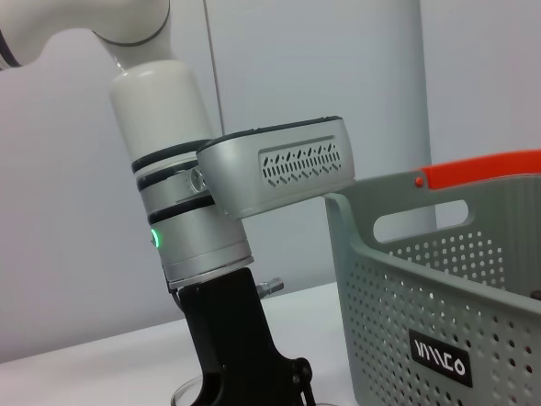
Input: What is the distance between the point at (x=48, y=396) and the point at (x=425, y=127), measured point to point?
[A] 15.0 centimeters [B] 32.0 centimeters [C] 68.2 centimeters [D] 7.0 centimeters
Output: C
Input: The point at (x=16, y=217) — depth?
[A] 125.8 centimeters [B] 76.6 centimeters [C] 206.6 centimeters
Output: B
Input: Between the point at (x=118, y=148) and the point at (x=425, y=127), which is nearer the lens?
[A] the point at (x=425, y=127) [B] the point at (x=118, y=148)
Output: B
Input: Say the depth of the point at (x=479, y=91).
[A] 45.1 centimeters [B] 76.5 centimeters
Output: B
Input: How far does the point at (x=479, y=91) sit from the point at (x=460, y=298)?
[A] 30.9 centimeters [B] 52.7 centimeters [C] 18.1 centimeters
Output: B
Input: quick q: the point at (x=48, y=396) under 27 centimeters from the cam?
[A] Yes [B] No
Output: B
Input: 20 centimeters: is the point at (x=460, y=298) farther than that from the camera?
[A] No [B] Yes
Output: B
